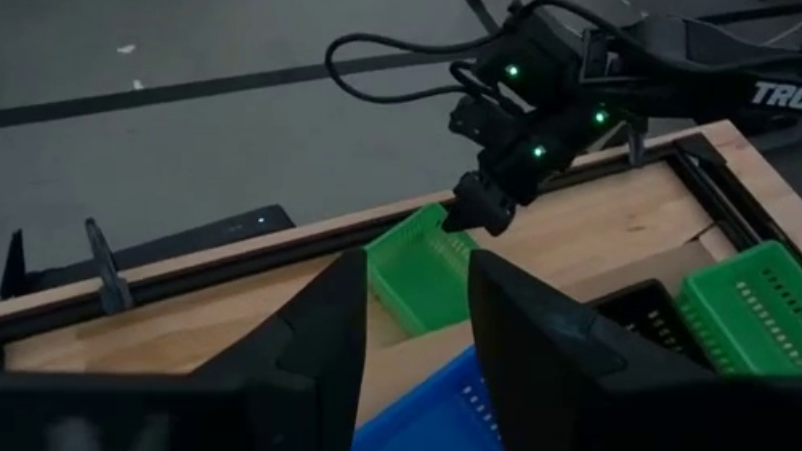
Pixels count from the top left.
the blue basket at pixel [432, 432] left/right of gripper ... Right
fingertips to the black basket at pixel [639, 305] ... 331mm
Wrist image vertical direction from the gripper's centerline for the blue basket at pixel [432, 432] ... Down
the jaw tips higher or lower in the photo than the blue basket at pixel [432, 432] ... Higher
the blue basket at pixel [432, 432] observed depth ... 328mm
